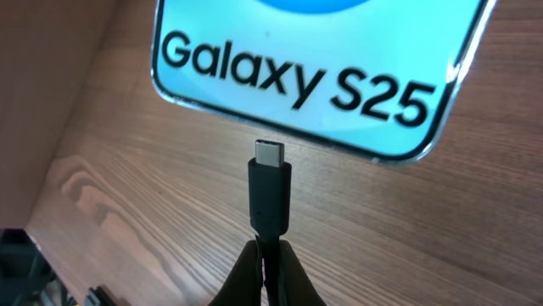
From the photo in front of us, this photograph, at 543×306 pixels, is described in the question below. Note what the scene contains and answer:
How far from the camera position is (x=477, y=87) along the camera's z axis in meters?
0.261

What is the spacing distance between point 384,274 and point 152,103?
49.1cm

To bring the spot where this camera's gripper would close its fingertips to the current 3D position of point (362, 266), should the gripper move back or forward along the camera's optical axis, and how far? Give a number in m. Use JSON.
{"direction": "forward", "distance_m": 0.180}

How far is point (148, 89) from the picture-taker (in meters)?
0.562

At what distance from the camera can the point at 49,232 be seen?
2.092ft

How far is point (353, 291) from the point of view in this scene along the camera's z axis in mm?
273

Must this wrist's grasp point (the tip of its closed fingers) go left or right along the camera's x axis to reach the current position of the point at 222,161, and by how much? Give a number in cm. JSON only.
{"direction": "left", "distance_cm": 6.8}

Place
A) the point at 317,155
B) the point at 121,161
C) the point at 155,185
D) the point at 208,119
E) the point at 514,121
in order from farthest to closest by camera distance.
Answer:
the point at 121,161 → the point at 155,185 → the point at 208,119 → the point at 317,155 → the point at 514,121

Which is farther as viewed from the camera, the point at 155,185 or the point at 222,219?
the point at 155,185

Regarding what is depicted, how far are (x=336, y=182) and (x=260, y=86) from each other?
10.39 inches

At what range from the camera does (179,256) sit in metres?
0.408

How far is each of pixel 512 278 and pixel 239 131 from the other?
329 mm

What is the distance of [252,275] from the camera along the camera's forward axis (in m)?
0.068

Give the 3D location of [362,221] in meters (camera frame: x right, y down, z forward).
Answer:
(0.097, 0.072, 0.285)

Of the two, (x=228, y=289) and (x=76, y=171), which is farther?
(x=76, y=171)

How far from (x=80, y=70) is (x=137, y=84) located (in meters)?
0.268

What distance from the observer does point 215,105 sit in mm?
67

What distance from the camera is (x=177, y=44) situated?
0.220 ft

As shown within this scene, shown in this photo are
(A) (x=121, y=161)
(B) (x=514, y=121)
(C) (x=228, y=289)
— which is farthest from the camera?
(A) (x=121, y=161)

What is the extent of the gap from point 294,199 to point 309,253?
0.208 ft

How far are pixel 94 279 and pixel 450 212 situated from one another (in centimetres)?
57.9

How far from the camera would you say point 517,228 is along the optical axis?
0.729 ft

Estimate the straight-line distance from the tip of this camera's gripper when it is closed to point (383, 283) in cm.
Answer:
21.9

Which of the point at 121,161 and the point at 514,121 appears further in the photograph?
the point at 121,161

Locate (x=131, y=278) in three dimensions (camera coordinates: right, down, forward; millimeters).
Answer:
(-228, 209, 453)

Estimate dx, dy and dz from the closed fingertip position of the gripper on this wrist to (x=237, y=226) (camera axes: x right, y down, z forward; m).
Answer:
(-0.042, 0.064, 0.271)

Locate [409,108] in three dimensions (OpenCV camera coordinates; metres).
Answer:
(0.028, -0.009, 0.054)
